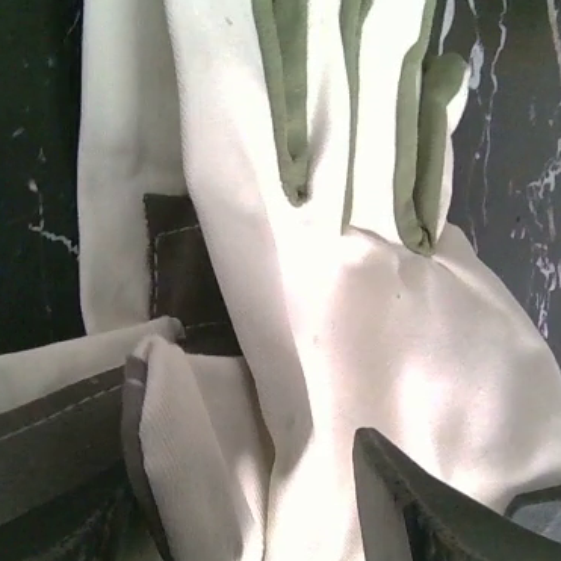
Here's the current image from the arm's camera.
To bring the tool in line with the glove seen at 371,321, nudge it right.
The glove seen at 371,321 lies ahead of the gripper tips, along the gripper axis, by 0.05 m.
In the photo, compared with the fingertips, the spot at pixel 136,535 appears lower.
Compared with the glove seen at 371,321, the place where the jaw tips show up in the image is lower.
